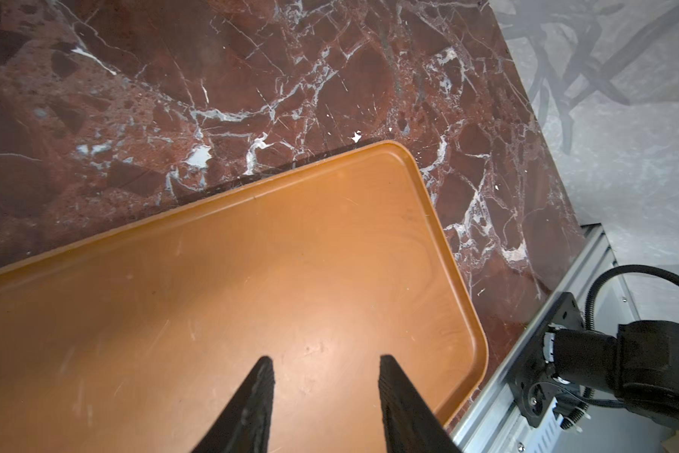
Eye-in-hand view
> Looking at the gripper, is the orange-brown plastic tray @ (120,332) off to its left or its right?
left
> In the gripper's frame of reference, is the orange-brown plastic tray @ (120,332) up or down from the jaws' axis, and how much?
4.3 cm down
